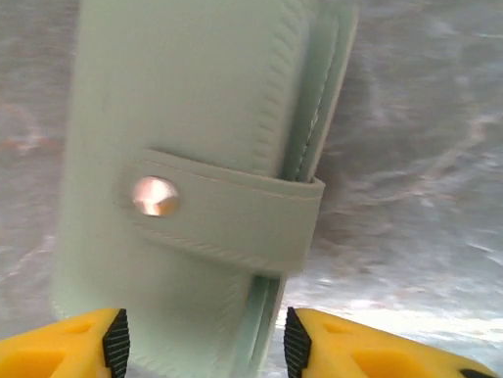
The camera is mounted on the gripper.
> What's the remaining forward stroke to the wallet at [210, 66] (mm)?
14 millimetres
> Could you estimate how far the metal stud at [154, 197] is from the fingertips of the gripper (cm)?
3.4 centimetres
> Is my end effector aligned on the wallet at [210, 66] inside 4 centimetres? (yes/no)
no
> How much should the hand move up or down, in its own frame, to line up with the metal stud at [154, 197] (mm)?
up by 31 millimetres
